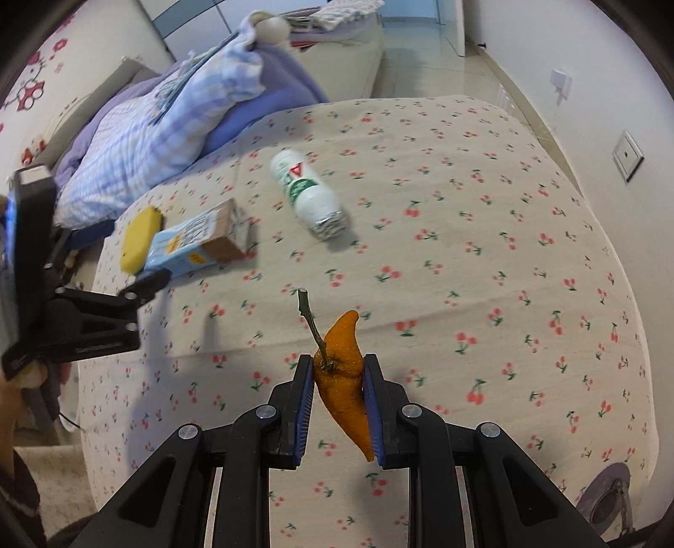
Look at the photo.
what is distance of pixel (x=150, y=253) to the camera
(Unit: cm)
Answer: 22.4 cm, roughly.
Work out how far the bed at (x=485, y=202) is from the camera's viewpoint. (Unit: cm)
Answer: The bed at (x=485, y=202) sits about 19.9 cm away.
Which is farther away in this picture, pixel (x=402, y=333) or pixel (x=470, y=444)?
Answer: I'd go with pixel (x=402, y=333).
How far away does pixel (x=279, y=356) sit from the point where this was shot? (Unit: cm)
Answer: It's about 18.8 cm away.
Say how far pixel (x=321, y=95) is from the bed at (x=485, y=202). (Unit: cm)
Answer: Looks like 27.6 cm.
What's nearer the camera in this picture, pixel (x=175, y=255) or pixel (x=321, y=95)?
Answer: Should be pixel (x=175, y=255).
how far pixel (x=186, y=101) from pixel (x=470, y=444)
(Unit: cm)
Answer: Roughly 41.2 cm in a straight line.
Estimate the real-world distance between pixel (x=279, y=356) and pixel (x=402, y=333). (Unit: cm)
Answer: Looks like 9.1 cm.
